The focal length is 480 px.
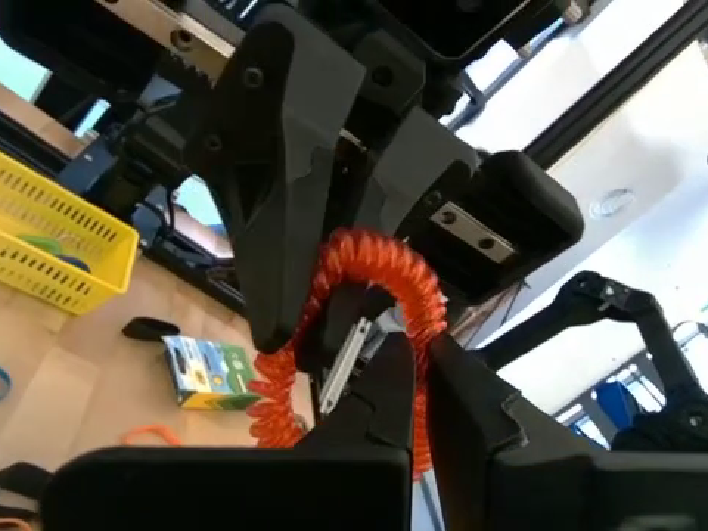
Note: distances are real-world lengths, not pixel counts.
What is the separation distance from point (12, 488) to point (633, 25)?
339.1cm

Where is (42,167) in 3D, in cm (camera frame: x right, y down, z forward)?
(-35.8, -11.3, 55.6)

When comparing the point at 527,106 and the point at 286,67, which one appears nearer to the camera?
the point at 286,67

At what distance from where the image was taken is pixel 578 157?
2.734 meters

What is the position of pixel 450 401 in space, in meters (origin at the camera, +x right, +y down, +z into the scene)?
(0.016, 0.022, 0.077)

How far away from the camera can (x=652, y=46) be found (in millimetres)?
584

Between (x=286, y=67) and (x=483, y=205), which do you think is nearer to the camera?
(x=286, y=67)

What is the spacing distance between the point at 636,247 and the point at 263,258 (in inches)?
130.82

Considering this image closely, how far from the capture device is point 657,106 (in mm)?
2649

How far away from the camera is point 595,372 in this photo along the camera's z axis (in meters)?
3.307

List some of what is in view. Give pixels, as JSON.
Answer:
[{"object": "coiled cord", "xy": [421, 298]}]

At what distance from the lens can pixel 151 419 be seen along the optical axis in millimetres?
449

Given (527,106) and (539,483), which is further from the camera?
(527,106)

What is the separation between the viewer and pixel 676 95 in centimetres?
263.3

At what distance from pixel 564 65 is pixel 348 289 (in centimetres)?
322.4

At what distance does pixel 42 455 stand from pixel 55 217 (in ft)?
0.788

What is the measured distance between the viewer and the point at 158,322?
0.521 metres

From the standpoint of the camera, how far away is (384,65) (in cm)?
14.4
